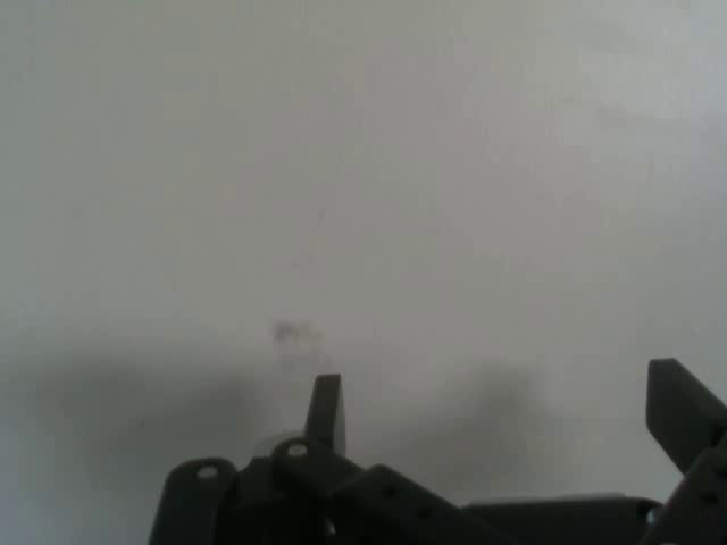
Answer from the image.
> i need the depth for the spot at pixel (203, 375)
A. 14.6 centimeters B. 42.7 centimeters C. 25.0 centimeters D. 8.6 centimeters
C. 25.0 centimeters
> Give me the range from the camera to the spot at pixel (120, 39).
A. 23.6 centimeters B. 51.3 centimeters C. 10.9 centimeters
A. 23.6 centimeters
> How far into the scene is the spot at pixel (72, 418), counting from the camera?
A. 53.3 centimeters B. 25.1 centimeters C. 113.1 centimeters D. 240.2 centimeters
B. 25.1 centimeters
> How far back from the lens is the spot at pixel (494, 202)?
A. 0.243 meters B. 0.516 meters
A. 0.243 meters
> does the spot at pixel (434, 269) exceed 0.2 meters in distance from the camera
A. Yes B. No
A. Yes
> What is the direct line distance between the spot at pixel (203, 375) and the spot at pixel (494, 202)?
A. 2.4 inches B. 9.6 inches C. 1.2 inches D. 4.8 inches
D. 4.8 inches
